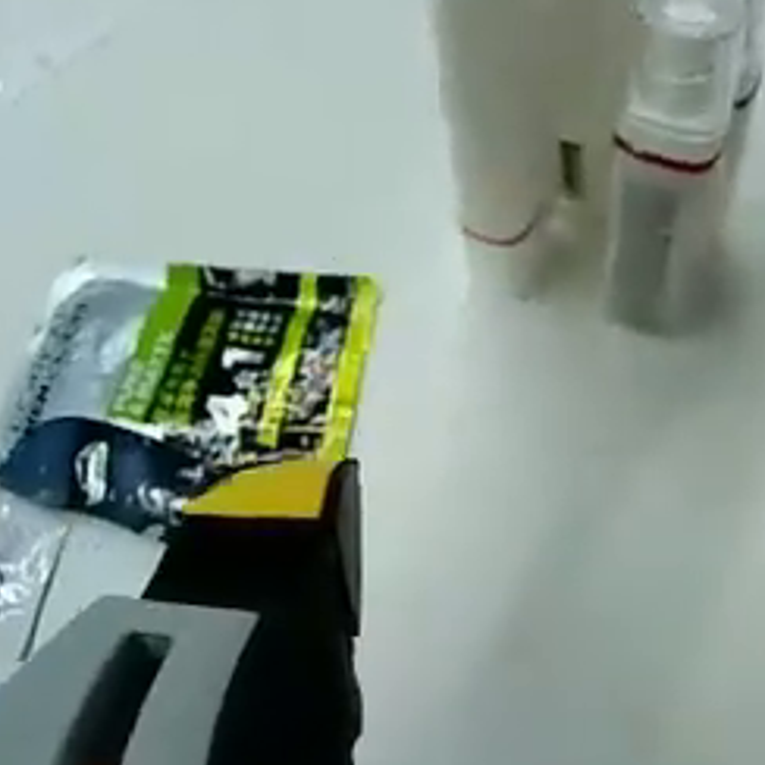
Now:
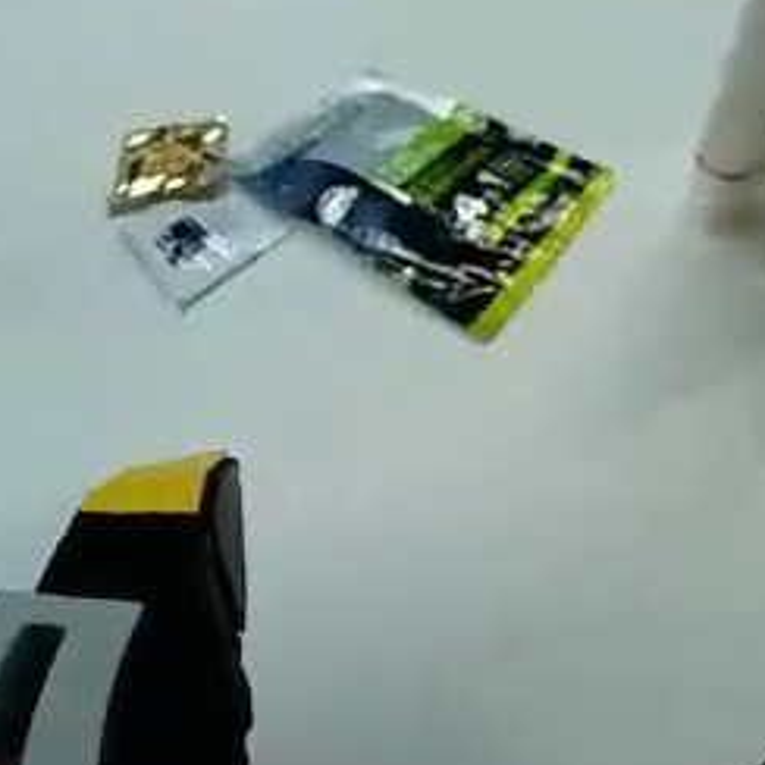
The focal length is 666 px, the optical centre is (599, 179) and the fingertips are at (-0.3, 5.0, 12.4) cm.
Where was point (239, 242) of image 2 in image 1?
[30, 563]
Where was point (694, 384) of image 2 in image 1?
[564, 501]
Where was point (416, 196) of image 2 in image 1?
[166, 423]
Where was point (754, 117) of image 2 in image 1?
[514, 146]
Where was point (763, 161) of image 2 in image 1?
[548, 190]
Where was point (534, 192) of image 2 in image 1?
[293, 350]
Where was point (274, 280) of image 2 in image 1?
[80, 595]
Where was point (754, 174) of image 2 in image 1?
[541, 215]
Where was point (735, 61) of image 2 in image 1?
[459, 83]
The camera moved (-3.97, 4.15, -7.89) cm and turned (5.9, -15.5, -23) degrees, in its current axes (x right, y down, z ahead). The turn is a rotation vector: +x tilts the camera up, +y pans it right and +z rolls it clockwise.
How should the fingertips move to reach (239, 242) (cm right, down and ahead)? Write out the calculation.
Same point in image 1: (30, 563)
Lens distortion: too large to triangulate
Estimated depth ~ 25.6 cm
Right of the camera ~ -15.6 cm
Down from the camera ~ 2.7 cm
Offset = (right, down, depth) - fingertips = (-15.6, 2.7, 25.6) - (-0.3, 5.0, 12.4) = (-15.3, -2.3, 13.2) cm
Between the fingers? no
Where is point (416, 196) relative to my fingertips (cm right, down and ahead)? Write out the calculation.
Same point in image 1: (166, 423)
Lens distortion: large, but it mostly cancels out here
With the camera's turn undone = (166, 423) rotated by (-5.9, 15.5, 23) degrees = (313, 325)
Disparity in y = 325 - 196 = 129 px
Pixels from centre = 325 - 179 = 146 px
Depth = (focal length * move down - pixels from centre * move ahead) / disparity = (666 * 4.15 - 146 * (-7.89)) / 129 = (2763.9 - (-1151.94)) / 129 = 3915.84 / 129 = 30.4 cm
Right of the camera ~ -8.6 cm
Down from the camera ~ 0.8 cm
Offset = (right, down, depth) - fingertips = (-8.6, 0.8, 30.4) - (-0.3, 5.0, 12.4) = (-8.3, -4.2, 18.0) cm
Between the fingers? no
